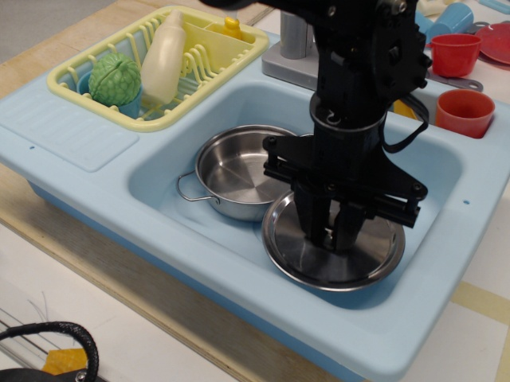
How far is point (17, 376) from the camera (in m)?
0.269
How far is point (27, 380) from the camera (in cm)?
26.8
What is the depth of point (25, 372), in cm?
27.1
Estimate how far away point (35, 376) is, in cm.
26.9
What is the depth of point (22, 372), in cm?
27.1
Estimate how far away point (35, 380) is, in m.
0.268
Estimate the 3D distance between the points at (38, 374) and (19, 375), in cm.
1.1
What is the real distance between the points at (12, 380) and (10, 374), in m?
0.004
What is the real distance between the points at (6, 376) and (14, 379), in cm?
0.6
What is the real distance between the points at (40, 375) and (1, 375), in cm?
2.2
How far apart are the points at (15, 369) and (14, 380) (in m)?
0.007
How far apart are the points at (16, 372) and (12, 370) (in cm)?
0.3
